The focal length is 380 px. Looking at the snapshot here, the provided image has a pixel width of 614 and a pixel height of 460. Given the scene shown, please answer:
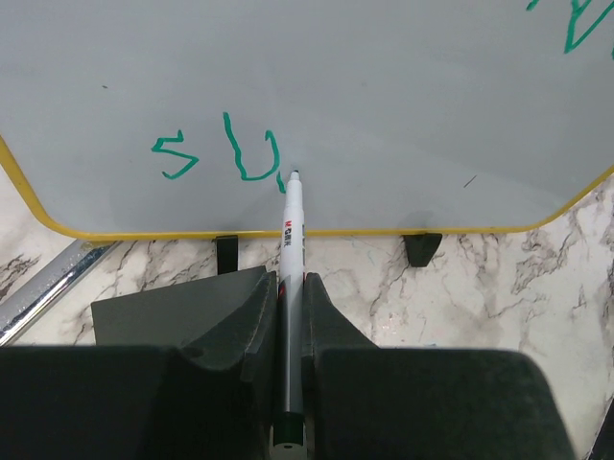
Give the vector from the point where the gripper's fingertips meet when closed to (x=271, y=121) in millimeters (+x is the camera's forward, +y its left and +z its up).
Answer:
(22, 11, 70)

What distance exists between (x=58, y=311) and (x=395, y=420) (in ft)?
0.819

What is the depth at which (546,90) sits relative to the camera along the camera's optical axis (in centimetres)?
18.0

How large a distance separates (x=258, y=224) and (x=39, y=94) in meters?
0.127

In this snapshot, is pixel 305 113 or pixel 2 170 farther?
pixel 2 170

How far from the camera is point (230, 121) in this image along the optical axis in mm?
167

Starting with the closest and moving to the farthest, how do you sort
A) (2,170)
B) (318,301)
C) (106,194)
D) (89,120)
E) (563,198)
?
(318,301) → (89,120) → (106,194) → (2,170) → (563,198)

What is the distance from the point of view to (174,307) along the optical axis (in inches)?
8.43

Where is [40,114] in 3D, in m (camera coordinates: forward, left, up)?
(0.149, 0.108, 0.048)

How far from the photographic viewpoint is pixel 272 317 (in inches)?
3.96

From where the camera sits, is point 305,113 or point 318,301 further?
point 305,113

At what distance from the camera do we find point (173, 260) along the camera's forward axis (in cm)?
24.7

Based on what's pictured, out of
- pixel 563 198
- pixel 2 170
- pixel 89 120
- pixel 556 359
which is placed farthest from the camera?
pixel 556 359

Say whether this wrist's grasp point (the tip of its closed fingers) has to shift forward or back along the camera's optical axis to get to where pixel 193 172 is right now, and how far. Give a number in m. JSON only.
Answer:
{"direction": "forward", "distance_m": 0.040}

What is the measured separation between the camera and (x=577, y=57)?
0.167 m

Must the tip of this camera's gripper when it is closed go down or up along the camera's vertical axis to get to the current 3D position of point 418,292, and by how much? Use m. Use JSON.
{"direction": "down", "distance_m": 0.025}

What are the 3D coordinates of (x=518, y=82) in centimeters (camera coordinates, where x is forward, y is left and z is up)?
(17.3, -9.7, 7.1)

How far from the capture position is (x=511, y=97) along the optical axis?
18.0 cm

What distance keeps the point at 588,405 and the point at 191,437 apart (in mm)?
359

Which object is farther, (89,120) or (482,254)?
(482,254)

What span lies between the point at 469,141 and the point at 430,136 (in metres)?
0.025

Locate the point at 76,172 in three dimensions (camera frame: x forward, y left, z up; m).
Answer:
(0.177, 0.112, 0.030)

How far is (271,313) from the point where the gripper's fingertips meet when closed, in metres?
0.047

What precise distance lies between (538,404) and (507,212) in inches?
10.54

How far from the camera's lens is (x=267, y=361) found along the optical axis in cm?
7.9

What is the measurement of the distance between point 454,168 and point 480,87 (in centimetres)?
5.5

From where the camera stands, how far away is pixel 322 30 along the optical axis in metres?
0.139
